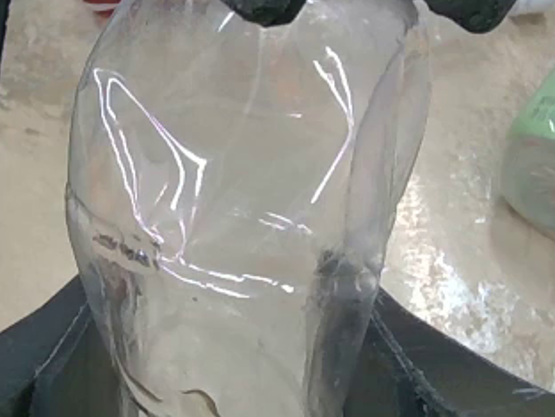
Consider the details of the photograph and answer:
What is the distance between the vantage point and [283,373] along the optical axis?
9.7 centimetres

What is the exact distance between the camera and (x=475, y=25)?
0.322 feet

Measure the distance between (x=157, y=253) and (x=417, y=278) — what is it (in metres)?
0.295

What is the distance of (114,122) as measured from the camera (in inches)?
3.58

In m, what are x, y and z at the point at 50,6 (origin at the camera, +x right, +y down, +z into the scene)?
(-0.167, -0.149, 0.501)

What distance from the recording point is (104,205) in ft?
0.300

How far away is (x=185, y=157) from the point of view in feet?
0.291

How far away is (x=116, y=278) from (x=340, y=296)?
0.100ft

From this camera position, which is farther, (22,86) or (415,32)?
(22,86)

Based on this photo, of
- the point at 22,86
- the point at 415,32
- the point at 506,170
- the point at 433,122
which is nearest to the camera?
the point at 415,32

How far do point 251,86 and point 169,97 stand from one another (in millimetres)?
11

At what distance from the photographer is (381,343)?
0.319 ft

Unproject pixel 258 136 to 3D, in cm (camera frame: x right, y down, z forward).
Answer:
(-0.2, -0.9, 8.9)

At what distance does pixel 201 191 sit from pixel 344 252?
2.1cm

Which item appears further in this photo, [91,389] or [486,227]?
[486,227]

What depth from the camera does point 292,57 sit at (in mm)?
89

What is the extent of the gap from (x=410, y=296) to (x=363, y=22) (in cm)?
29.0

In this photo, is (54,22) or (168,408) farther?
(54,22)

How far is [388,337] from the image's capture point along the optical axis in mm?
98

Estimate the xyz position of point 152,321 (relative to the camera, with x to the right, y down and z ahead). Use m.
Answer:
(-0.017, 0.015, 0.094)

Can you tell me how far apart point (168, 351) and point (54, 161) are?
36.5cm

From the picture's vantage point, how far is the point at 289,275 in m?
0.091

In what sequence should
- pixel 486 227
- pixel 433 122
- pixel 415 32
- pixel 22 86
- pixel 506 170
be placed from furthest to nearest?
pixel 22 86
pixel 433 122
pixel 486 227
pixel 506 170
pixel 415 32
